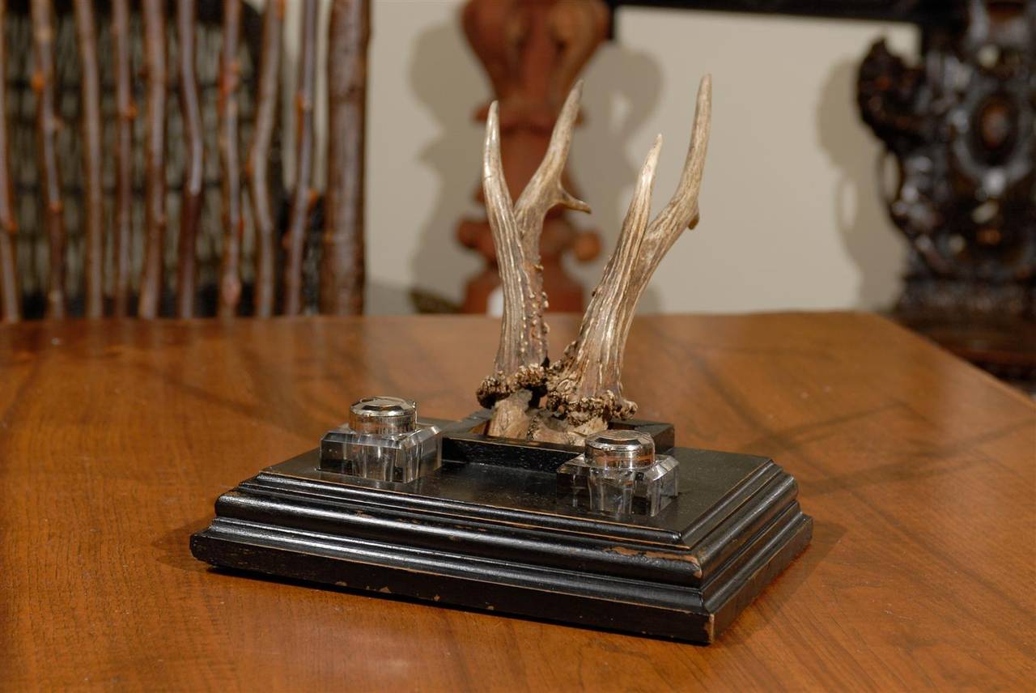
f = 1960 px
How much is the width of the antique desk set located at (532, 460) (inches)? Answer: 10.7 in.
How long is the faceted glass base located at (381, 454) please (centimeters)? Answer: 5.7 cm.
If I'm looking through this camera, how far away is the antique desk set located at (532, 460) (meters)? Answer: 0.949 m.
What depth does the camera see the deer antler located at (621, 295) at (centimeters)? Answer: 100.1 cm.
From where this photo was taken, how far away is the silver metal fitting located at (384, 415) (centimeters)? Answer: 92.8 cm.
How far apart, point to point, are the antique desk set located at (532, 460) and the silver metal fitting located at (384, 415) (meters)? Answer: 0.077 m.
